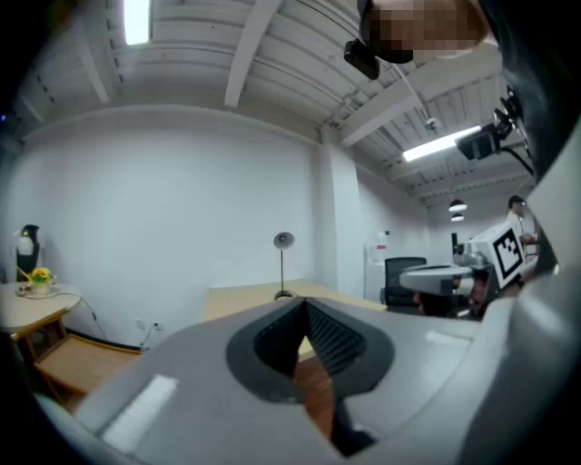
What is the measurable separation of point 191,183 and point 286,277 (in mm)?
1279

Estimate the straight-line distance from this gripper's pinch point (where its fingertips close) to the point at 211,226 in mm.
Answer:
1217

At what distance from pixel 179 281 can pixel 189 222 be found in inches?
20.20

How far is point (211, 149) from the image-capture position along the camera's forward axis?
43.35 inches

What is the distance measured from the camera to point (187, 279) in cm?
94.1

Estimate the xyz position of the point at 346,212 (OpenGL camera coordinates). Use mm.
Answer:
(636, 246, -1572)

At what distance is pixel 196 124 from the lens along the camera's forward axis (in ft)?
3.313

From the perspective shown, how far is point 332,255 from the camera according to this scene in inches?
58.64

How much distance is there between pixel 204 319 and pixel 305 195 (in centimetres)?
147.9

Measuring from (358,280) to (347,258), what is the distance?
361 millimetres

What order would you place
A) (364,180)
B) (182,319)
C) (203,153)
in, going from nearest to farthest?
1. (182,319)
2. (203,153)
3. (364,180)

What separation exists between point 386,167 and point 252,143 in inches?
120.52

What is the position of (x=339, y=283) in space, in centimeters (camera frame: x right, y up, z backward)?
(51.5, -56.9, -141.5)

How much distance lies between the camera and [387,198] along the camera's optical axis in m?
2.669

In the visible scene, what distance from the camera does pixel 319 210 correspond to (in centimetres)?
165.8

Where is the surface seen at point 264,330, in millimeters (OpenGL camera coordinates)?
(-16, -53, -64)

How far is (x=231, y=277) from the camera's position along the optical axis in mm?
1119

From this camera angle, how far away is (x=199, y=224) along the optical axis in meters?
1.035

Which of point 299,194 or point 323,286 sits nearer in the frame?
point 323,286

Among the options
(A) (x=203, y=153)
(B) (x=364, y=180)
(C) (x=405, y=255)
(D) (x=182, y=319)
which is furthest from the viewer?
(C) (x=405, y=255)

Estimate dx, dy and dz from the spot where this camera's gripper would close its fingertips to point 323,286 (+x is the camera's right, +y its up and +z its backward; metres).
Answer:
(0.278, -0.460, -1.118)

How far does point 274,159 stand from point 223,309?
1494 millimetres

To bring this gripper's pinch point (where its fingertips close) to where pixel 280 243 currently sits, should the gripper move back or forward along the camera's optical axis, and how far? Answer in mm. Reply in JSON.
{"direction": "forward", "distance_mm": 767}

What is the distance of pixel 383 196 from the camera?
2.586m

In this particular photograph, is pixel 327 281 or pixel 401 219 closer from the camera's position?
pixel 327 281

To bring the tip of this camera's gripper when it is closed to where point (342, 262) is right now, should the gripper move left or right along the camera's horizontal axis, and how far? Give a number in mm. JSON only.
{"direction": "right", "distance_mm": 543}

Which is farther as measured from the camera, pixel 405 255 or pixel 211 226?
pixel 405 255
